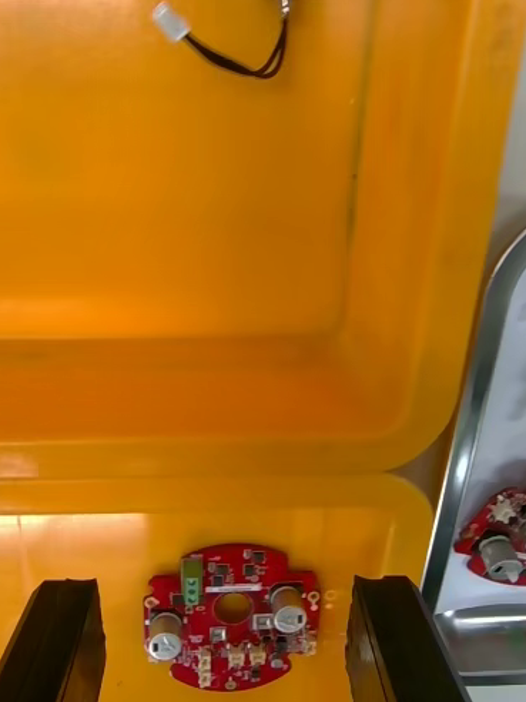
> Tell me the distance from the viewpoint to pixel column 377, row 326.
A) 9 cm
B) 43 cm
C) 20 cm
C
> Figure out whether pixel column 211, row 420 or pixel column 103, row 257 is nearer the camera.
A) pixel column 103, row 257
B) pixel column 211, row 420
B
> What is the distance between pixel column 377, row 326 and pixel column 103, row 257, measured point to point?
A) 1 cm
B) 2 cm
C) 5 cm
D) 11 cm
D
> I want to know how far pixel column 399, row 451 is from the camera.
A) 19 cm
B) 10 cm
C) 2 cm
D) 5 cm
A
> how much farther is pixel column 200, row 120 compared to pixel column 456, row 9
A) 6 cm
B) 3 cm
A
> Between pixel column 399, row 451 and pixel column 281, row 597, what's the distance?
A) 14 cm
B) 8 cm
C) 5 cm
D) 3 cm
A
> Camera distance of pixel column 281, row 597?
A) 28 cm
B) 45 cm
A
